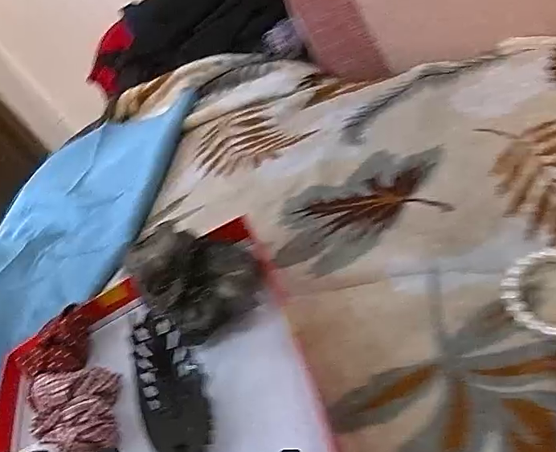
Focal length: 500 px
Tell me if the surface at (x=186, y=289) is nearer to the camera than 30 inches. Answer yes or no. yes
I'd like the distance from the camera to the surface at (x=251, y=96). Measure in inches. That's 24.9 inches.
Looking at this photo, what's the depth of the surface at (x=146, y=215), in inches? Close to 21.6 inches.
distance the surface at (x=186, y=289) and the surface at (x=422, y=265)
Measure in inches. Looks like 6.4 inches.
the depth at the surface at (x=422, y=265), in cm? 31.1 centimeters from the camera.
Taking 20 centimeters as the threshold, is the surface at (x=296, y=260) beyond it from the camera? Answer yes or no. yes
